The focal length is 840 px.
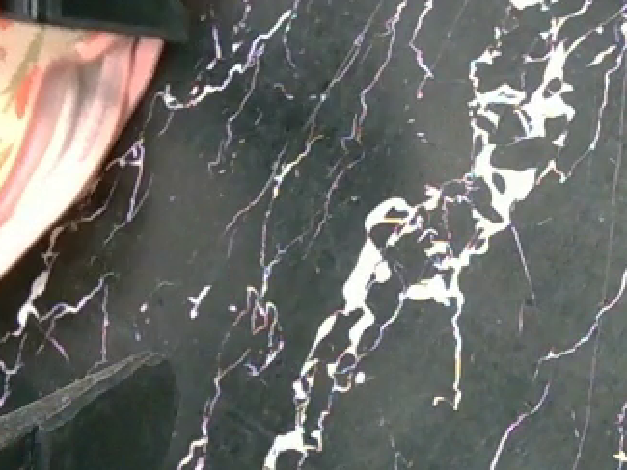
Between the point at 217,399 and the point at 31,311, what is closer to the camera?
the point at 217,399

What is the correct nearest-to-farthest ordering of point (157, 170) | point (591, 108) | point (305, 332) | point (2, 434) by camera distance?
point (2, 434)
point (591, 108)
point (305, 332)
point (157, 170)

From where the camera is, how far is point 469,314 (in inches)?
12.38

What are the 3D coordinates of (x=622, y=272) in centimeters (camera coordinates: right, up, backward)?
(11.1, -1.3, -28.6)

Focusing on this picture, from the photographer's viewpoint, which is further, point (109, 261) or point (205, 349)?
point (109, 261)

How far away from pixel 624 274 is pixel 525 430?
0.067 metres

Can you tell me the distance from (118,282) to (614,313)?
0.236 meters

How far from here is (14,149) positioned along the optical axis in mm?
414

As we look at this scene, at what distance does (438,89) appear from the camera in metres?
0.348

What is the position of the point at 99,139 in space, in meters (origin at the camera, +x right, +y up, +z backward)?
(-0.099, 0.045, -0.423)

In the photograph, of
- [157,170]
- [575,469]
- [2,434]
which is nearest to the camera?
[2,434]

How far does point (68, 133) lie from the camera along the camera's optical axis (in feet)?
1.381

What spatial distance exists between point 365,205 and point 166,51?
0.150 m

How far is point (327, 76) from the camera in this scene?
1.251 feet

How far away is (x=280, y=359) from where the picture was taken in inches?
14.00

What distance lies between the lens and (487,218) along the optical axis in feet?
1.053

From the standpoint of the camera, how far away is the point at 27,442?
0.339 ft

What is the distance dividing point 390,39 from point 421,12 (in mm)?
18

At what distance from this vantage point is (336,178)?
0.364 meters

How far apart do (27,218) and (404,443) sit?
21.4 cm

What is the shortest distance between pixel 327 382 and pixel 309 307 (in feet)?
0.109

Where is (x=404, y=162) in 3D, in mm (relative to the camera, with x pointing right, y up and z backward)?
(39, 30, -348)
